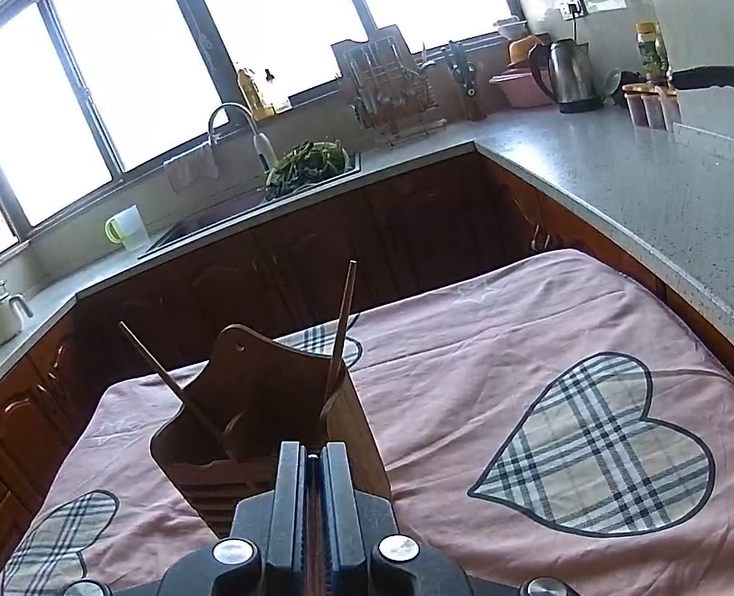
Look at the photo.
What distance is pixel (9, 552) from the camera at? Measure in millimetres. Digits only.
868

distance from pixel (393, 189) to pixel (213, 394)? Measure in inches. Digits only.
43.8

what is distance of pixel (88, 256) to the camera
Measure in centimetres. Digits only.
201.8

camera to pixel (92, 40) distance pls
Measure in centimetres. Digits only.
177.6

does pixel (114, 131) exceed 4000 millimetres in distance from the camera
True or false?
false

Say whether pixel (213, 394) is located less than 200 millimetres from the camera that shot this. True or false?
false

